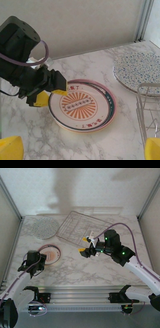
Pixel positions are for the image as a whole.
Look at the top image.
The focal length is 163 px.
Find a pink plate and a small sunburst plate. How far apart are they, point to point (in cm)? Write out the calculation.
Pink plate: at (113, 106), depth ≈ 47.7 cm
Small sunburst plate: at (80, 106), depth ≈ 48.5 cm
Difference in the image plane ≈ 9.7 cm
Depth difference = 48.5 − 47.7 = 0.8 cm
Straight-line distance = √(difference in the image plane² + depth difference²) = √(9.7² + 0.8²) = 9.7 cm
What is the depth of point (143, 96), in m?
0.534
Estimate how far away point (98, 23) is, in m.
0.743
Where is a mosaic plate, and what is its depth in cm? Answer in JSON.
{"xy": [149, 72], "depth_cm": 60.9}
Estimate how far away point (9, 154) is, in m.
0.078
